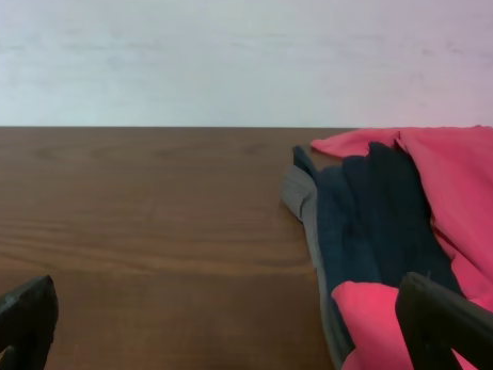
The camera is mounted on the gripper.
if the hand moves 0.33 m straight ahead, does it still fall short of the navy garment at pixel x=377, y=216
no

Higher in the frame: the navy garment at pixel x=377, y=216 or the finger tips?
The navy garment at pixel x=377, y=216.

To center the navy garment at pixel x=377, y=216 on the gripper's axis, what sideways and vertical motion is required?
0.157 m right, 0.116 m down.

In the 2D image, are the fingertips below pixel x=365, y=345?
No.

